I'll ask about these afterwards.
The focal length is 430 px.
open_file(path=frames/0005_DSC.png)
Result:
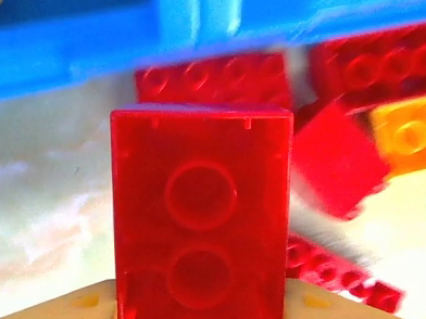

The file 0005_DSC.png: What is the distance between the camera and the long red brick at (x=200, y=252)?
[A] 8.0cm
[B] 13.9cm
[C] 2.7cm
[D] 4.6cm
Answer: [A]
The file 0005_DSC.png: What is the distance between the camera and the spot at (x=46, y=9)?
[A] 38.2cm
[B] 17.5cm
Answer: [B]
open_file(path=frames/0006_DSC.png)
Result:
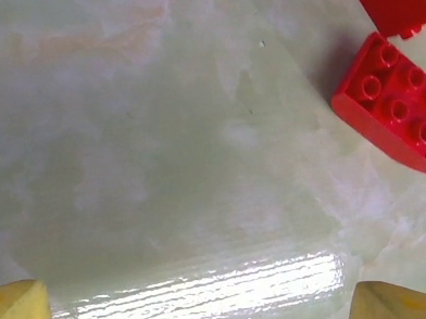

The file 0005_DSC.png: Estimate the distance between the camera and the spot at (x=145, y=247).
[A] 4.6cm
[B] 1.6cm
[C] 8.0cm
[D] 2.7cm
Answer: [C]
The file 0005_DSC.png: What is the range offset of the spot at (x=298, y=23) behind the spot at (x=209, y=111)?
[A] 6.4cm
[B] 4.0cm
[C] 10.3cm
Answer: [A]
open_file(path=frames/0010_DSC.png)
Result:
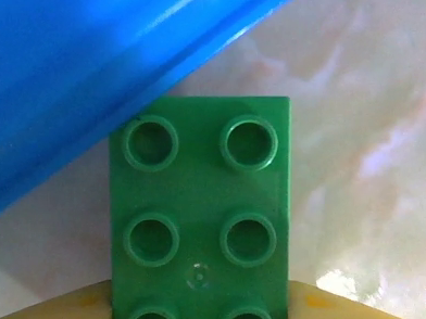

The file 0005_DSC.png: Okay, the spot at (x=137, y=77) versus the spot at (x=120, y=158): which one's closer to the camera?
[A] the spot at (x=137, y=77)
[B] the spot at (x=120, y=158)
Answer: [B]
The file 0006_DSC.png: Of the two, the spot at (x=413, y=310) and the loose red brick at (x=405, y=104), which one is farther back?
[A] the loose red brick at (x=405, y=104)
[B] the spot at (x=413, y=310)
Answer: [A]
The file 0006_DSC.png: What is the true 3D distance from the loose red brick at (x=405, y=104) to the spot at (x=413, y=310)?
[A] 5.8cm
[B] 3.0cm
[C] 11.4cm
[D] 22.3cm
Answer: [C]
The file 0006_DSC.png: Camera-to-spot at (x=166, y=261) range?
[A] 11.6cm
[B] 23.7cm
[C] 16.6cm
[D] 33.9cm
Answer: [C]
